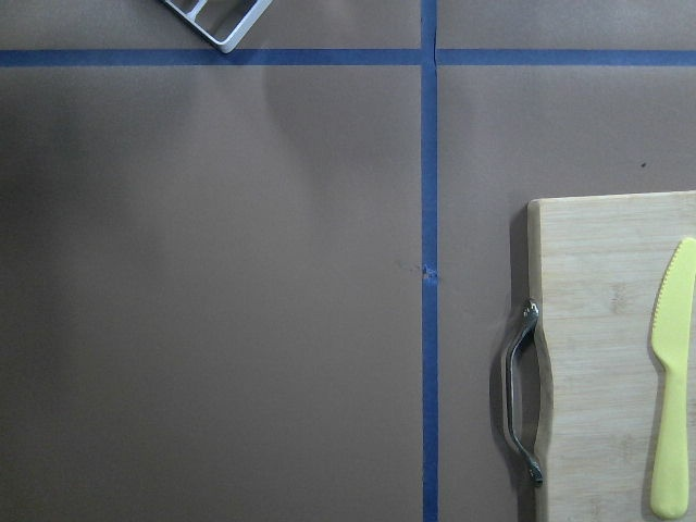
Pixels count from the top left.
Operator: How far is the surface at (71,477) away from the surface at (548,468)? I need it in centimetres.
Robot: That's roughly 29.1 centimetres.
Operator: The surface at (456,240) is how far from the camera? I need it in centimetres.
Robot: That's 31.5 centimetres.
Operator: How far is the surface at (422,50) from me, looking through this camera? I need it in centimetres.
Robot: It's roughly 31.0 centimetres from the lens.
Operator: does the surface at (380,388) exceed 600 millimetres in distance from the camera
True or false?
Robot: false
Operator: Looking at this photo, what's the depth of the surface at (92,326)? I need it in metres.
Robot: That's 0.307 metres.
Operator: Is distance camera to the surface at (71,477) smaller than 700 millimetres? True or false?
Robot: true
